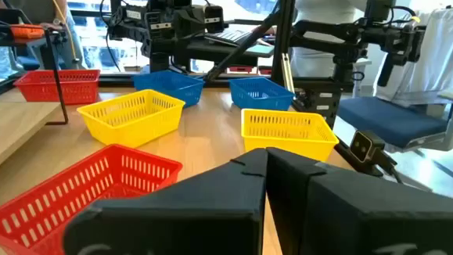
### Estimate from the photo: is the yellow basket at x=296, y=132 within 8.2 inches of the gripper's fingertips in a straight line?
no

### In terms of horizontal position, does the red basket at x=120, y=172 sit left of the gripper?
yes

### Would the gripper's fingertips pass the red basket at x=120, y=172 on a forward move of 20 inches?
yes

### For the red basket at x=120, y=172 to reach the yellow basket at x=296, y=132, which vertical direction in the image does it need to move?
up

